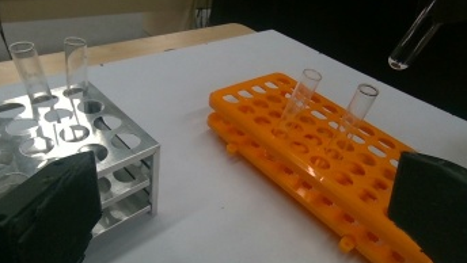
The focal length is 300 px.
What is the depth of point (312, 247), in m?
0.245
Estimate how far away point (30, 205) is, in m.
0.061
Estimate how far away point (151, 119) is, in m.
0.339
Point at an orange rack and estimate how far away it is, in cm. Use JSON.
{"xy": [340, 187], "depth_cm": 23.0}
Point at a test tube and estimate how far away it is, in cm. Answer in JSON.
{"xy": [22, 49], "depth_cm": 19.0}
